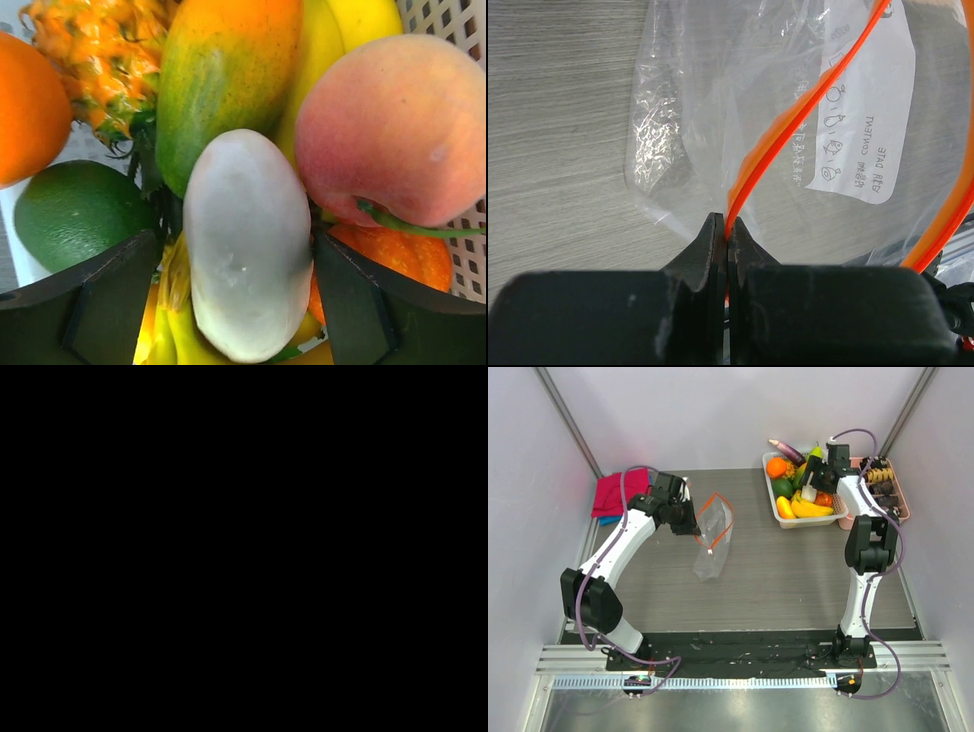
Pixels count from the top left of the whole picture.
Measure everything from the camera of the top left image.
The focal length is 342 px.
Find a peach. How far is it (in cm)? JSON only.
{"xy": [394, 122], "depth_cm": 10.5}
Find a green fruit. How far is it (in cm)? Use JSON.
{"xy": [76, 213], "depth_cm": 16.5}
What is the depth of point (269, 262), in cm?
13.0
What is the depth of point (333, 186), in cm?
13.0
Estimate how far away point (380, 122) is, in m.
0.107
